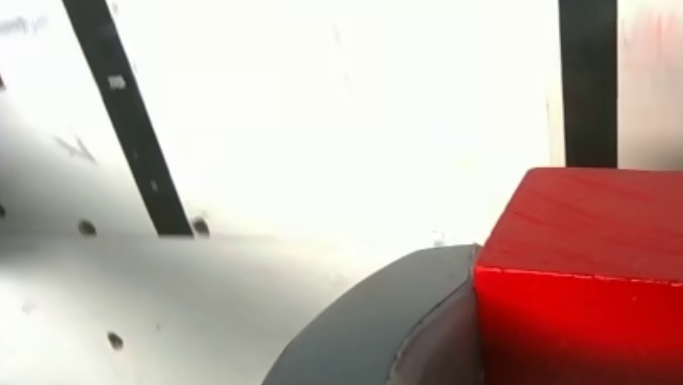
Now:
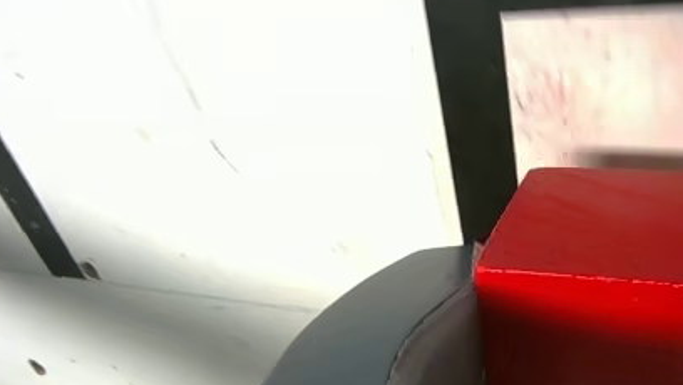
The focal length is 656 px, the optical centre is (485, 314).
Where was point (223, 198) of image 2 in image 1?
[351, 141]
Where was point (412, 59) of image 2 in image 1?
[541, 6]
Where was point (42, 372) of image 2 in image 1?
[120, 346]
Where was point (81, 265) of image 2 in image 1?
[192, 221]
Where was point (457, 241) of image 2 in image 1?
[560, 162]
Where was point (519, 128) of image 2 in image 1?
[623, 58]
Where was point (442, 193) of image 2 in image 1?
[552, 119]
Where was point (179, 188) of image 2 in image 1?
[310, 135]
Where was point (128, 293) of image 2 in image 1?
[234, 247]
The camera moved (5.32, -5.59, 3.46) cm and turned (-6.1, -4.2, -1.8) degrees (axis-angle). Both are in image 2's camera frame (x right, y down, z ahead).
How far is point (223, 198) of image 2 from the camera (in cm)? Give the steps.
Same point in image 1: (351, 141)
Lens distortion: small
Corrected for the turn = (351, 141) rotated by (6.1, 4.2, 1.8) degrees = (403, 63)
Shift in x = 403 - 223 = 180 px
Pixels from centre = 403 - 485 = -82 px
Depth = (focal length · move right - pixels from centre · move ahead) / shift = (656 · 5.32 - (-82) · 3.46) / 180 = (3489.92 - (-283.72)) / 180 = 3773.64 / 180 = 21.0 cm
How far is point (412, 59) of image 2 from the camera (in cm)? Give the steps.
Same point in image 1: (541, 6)
Lens distortion: small
Corrected for the turn = (541, 6) rotated by (6.1, 4.2, 1.8) degrees = (606, -85)
Shift in x = 606 - 412 = 194 px
Pixels from centre = 606 - 485 = 121 px
Depth = (focal length · move right - pixels from centre · move ahead) / shift = (656 · 5.32 - 121 · 3.46) / 194 = (3489.92 - 418.66) / 194 = 3071.26 / 194 = 15.8 cm
